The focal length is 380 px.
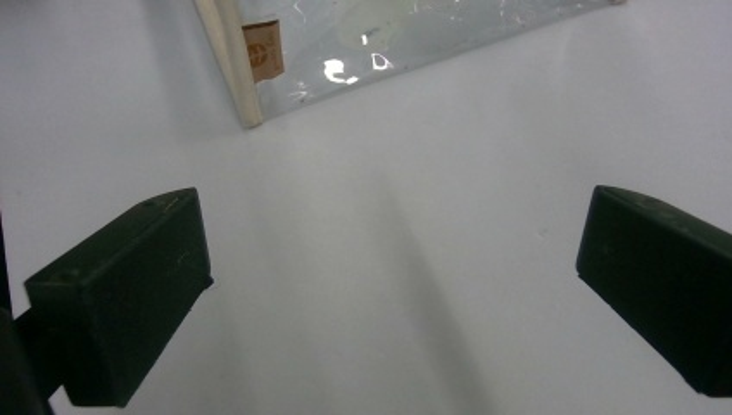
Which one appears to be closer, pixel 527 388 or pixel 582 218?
pixel 527 388

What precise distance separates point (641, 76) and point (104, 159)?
0.311 metres

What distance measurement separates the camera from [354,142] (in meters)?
0.207

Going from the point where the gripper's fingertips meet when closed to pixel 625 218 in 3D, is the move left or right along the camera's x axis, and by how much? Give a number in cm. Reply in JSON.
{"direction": "right", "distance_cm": 4.5}

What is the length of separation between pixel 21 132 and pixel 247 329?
0.181 m

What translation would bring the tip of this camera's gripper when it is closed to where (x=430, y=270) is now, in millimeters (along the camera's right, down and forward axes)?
(23, 24, 69)

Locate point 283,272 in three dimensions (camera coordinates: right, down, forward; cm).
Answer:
(-4.0, 3.2, 18.3)

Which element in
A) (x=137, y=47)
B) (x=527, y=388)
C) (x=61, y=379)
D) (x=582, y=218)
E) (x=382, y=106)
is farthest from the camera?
(x=137, y=47)

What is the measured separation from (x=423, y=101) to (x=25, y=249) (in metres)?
0.225

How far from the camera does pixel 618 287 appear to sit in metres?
0.079

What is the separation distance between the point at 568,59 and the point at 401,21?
0.104 meters

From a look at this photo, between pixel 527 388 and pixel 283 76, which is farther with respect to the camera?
pixel 283 76

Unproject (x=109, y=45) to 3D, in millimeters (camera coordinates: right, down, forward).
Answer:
(-163, -103, 237)

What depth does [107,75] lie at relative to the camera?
22.9cm

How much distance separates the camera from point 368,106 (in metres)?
0.215

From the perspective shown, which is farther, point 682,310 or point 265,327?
point 265,327

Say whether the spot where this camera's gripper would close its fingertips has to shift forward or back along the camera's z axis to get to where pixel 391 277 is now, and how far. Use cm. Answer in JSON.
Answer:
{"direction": "forward", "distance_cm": 6.8}

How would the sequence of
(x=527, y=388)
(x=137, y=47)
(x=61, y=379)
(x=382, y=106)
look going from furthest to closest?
(x=137, y=47) > (x=382, y=106) > (x=527, y=388) > (x=61, y=379)

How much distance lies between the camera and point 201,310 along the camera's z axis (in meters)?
0.177

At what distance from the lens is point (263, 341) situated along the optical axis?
0.563 ft

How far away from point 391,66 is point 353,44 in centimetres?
2.9

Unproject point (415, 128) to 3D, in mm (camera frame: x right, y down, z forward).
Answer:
(28, -44, 209)

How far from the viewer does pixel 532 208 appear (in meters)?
0.191

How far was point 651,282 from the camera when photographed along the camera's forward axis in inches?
2.84

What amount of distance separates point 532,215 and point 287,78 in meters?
0.157

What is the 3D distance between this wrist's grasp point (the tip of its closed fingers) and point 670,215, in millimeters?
65

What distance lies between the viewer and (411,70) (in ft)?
0.732
